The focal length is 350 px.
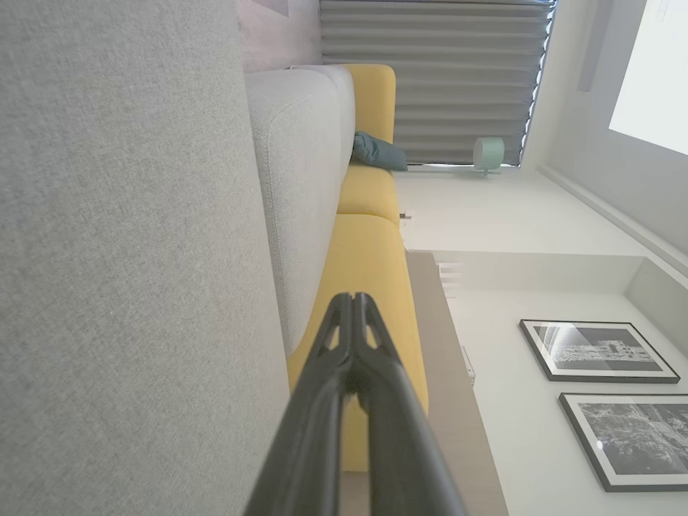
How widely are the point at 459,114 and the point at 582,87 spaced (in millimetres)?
1088

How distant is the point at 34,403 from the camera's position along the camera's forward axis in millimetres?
131

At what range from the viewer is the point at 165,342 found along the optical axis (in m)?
0.21

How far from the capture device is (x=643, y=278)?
6.655 feet

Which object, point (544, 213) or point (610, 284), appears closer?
point (610, 284)

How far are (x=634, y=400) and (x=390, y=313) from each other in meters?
1.28

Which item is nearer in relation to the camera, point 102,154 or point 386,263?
point 102,154

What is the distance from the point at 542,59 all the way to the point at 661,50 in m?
1.07

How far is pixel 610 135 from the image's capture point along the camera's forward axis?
8.937 feet

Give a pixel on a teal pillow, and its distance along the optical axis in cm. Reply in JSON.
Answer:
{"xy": [378, 153], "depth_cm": 248.5}

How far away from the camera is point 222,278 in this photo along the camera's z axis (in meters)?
0.29

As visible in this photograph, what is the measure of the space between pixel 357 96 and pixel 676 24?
2.20 meters

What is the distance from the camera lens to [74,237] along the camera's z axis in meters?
0.15

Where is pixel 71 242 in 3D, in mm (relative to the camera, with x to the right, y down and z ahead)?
(-115, -7, 147)

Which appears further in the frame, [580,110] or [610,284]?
[580,110]

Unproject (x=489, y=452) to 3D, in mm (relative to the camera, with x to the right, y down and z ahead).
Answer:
(426, 572, 983)

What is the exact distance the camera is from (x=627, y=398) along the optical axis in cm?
145.4

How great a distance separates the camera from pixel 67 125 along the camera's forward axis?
0.14 metres
